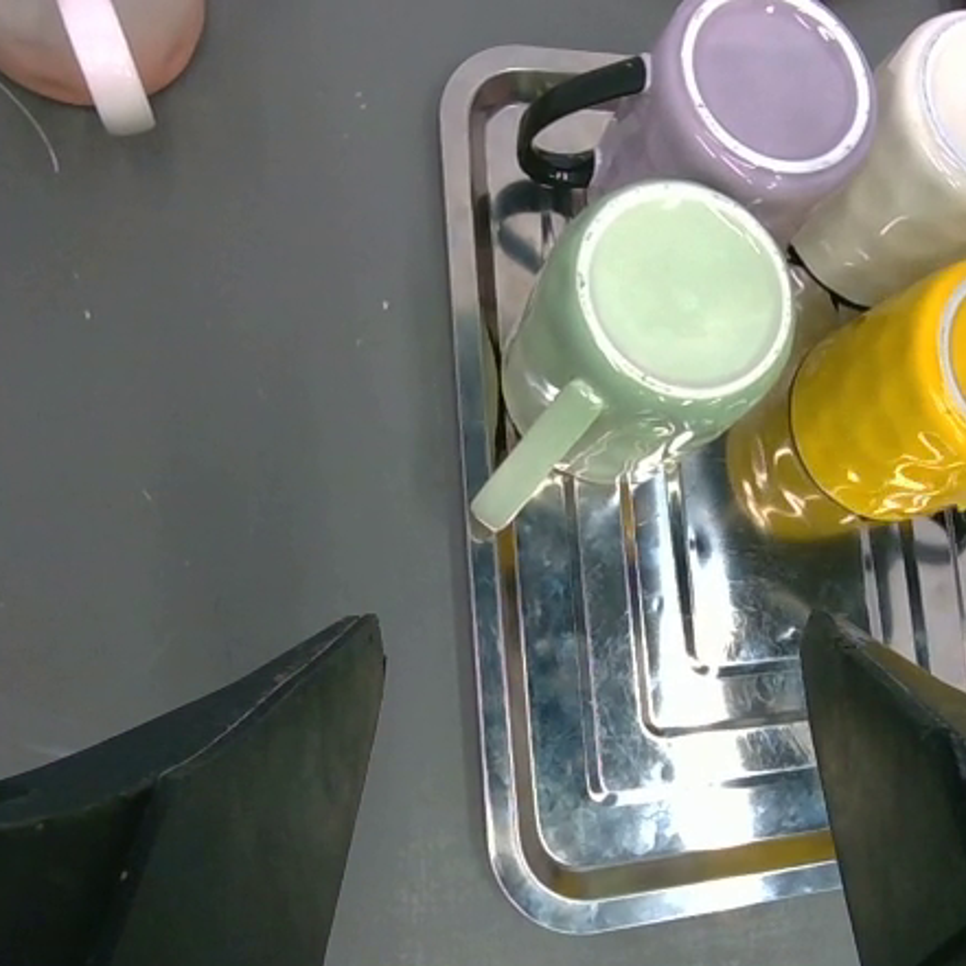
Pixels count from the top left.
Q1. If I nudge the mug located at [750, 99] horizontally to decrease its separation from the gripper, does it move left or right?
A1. Left

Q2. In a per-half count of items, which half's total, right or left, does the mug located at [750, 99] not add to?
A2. Left

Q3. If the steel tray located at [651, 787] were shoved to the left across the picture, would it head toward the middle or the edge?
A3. The middle

